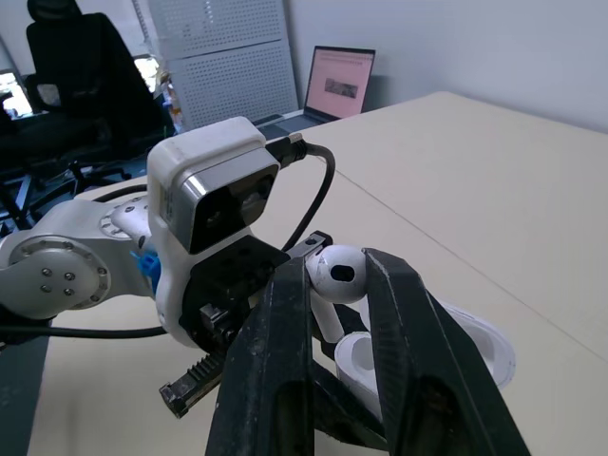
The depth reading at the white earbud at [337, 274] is 96 mm.
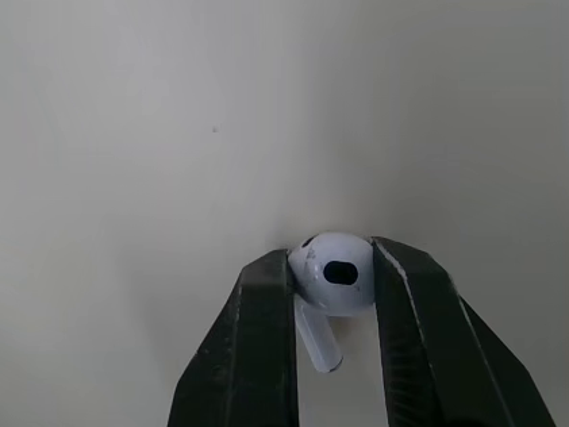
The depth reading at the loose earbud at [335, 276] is 97 mm.
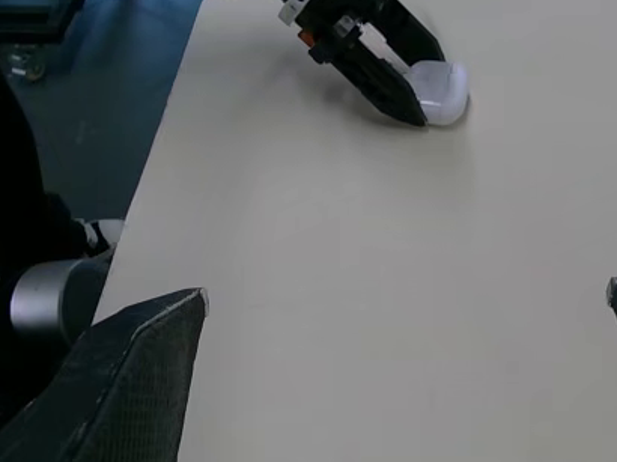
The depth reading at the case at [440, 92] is 374 mm.
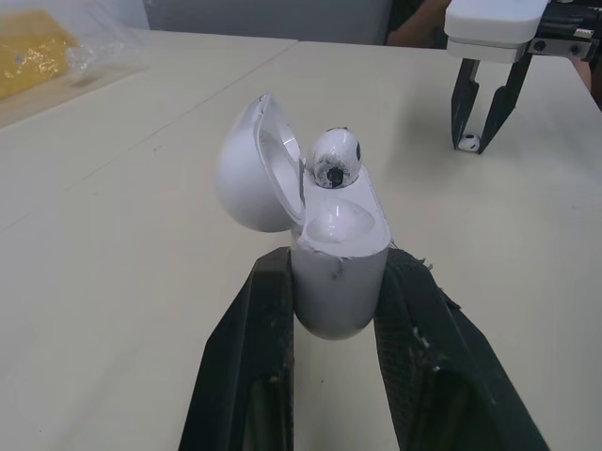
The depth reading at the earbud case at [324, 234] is 73 mm.
